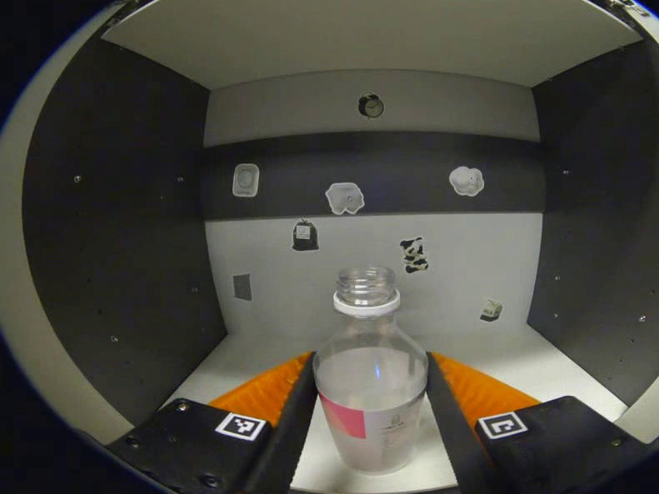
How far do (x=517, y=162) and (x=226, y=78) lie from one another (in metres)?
0.416

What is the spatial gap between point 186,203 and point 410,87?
0.327 m

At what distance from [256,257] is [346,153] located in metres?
0.191

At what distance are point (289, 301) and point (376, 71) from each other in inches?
14.48

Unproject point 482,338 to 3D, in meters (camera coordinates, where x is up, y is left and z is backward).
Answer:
(-0.155, -0.216, -0.319)

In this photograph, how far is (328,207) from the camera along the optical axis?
0.319m

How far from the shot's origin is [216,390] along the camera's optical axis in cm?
25.4

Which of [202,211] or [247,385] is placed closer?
[247,385]

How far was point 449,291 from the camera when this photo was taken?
1.065ft

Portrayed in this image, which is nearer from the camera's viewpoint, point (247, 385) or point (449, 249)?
point (247, 385)

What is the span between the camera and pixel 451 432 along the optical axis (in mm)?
69

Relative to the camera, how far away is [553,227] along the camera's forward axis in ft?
0.840

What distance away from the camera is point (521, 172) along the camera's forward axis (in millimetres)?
267

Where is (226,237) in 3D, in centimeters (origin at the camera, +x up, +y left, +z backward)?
(1.4, 14.4, -34.9)

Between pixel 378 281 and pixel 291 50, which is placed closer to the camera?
pixel 378 281

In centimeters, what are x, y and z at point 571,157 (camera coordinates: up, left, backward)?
(12.0, -27.9, -19.9)

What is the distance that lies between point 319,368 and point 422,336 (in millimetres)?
279

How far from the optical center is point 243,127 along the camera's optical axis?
0.310 m

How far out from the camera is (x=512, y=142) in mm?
260

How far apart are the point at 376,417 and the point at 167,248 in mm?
278

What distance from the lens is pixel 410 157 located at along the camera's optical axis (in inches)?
11.37
